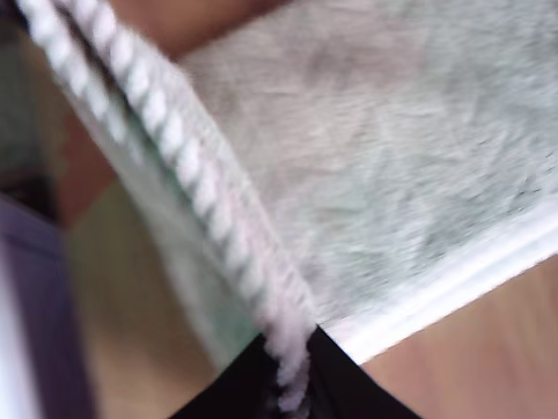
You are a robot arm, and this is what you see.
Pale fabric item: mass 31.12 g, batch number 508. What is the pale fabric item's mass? 31.12 g
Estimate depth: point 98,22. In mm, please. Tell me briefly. Close to 106 mm.
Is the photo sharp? No, the photo is rather blurry.
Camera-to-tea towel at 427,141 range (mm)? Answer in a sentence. It's about 198 mm away.
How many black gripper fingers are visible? Two black gripper fingers are visible.
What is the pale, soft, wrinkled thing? It looks like a piece of cloth, such as a towel.
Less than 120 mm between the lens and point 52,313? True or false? False
